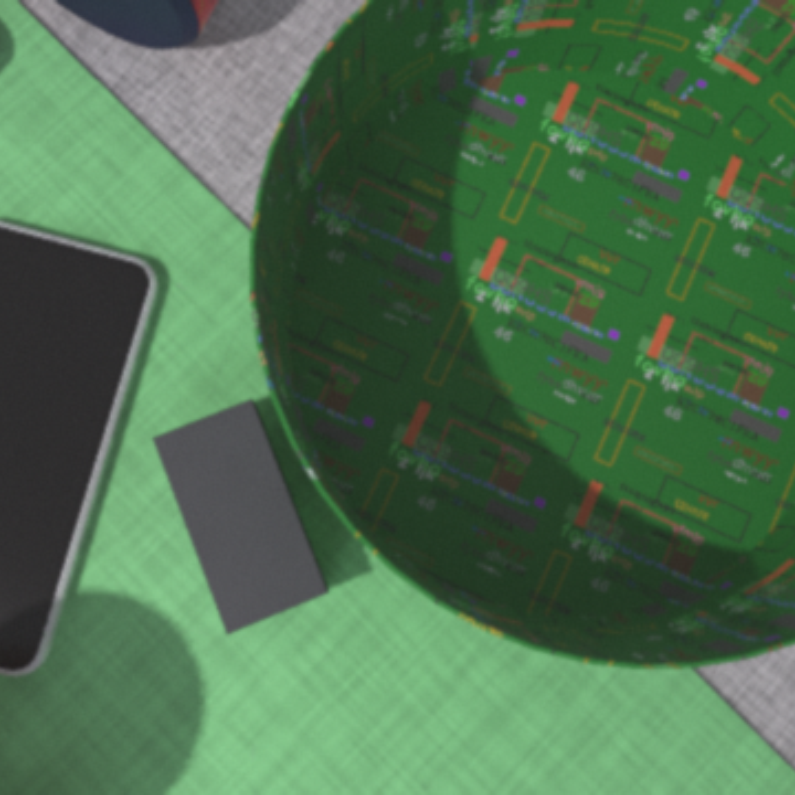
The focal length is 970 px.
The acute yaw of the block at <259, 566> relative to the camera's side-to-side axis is 68 deg.
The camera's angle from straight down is 9 deg.
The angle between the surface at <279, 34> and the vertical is 90 deg.
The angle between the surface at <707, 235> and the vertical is 90 deg.
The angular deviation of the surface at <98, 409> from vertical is 90 deg.
